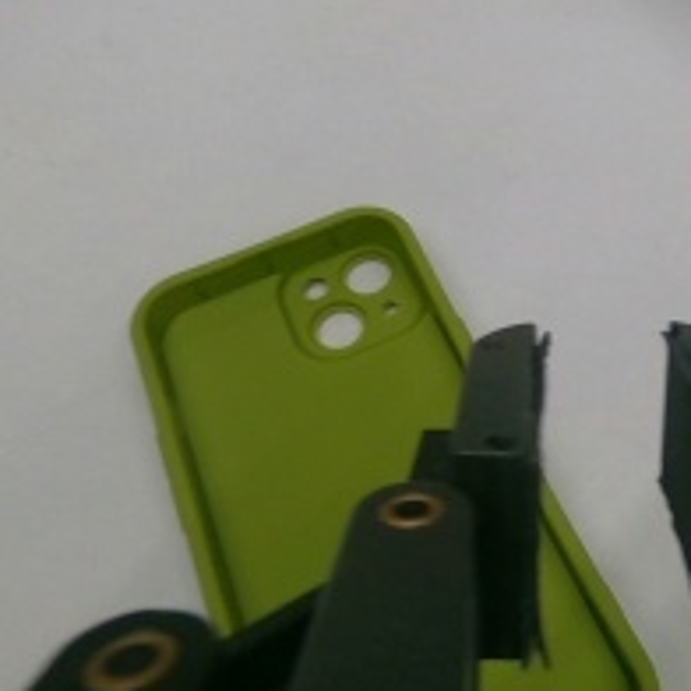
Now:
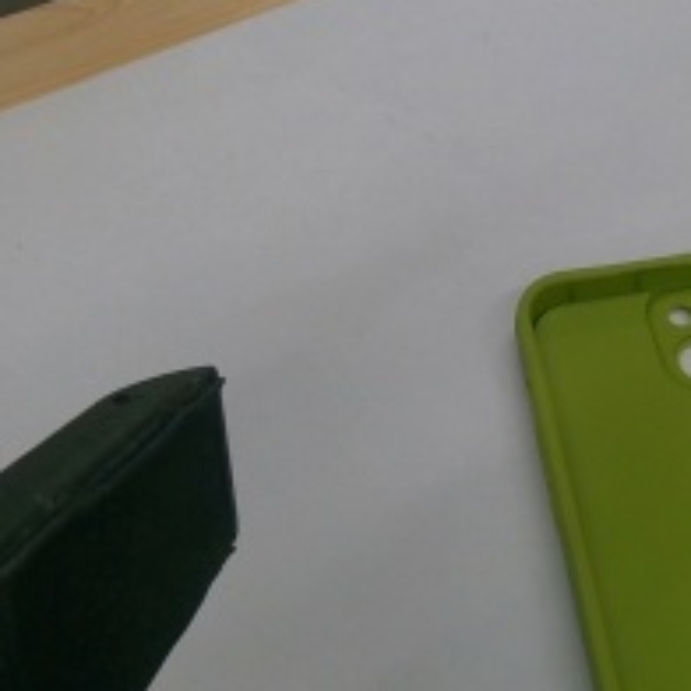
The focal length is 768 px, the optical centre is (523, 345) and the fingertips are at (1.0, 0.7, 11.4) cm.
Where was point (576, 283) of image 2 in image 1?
[199, 281]
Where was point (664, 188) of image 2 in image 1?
[298, 161]
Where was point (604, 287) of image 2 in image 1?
[231, 278]
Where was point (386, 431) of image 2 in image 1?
[12, 483]
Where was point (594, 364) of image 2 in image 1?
[225, 359]
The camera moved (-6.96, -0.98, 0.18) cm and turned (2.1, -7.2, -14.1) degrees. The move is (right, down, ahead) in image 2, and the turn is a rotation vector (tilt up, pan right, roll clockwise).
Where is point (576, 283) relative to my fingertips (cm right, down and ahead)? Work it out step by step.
Same point in image 1: (199, 281)
Lens distortion: small
With the camera's turn undone = (199, 281) rotated by (-2.1, 7.2, 14.1) degrees = (328, 249)
Parallax in x = 328 - 576 = -248 px
Pixels from centre = 328 - 523 = -195 px
Depth = (focal length * move right - pixels from centre * move ahead) / parallax = (768 * (-6.96) - (-195) * 0.18) / (-248) = (-5345.28 - (-35.1)) / (-248) = -5310.18 / (-248) = 21.4 cm
Right of the camera = (x - centre x) * depth / focal length = (576 - 523) * 21.4 / 768 = 1.5 cm
Down from the camera = (y - centre y) * depth / focal length = (283 - 345) * 21.4 / 768 = -1.7 cm
Offset = (right, down, depth) - fingertips = (1.5, -1.7, 21.4) - (1.0, 0.7, 11.4) = (0.5, -2.4, 10.0) cm
Would closing now pinch that exact spot? no
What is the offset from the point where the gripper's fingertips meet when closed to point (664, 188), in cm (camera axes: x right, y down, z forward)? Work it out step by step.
Same point in image 1: (298, 161)
Lens distortion: small
With the camera's turn undone = (298, 161) rotated by (-2.1, 7.2, 14.1) degrees = (446, 158)
Parallax in x = 446 - 664 = -218 px
Pixels from centre = 446 - 523 = -77 px
Depth = (focal length * move right - pixels from centre * move ahead) / parallax = (768 * (-6.96) - (-77) * 0.18) / (-218) = (-5345.28 - (-13.86)) / (-218) = -5331.42 / (-218) = 24.5 cm
Right of the camera = (x - centre x) * depth / focal length = (664 - 523) * 24.5 / 768 = 4.5 cm
Down from the camera = (y - centre y) * depth / focal length = (188 - 345) * 24.5 / 768 = -5.0 cm
Offset = (right, down, depth) - fingertips = (4.5, -5.0, 24.5) - (1.0, 0.7, 11.4) = (3.5, -5.7, 13.1) cm
Would closing now pinch that exact spot? no
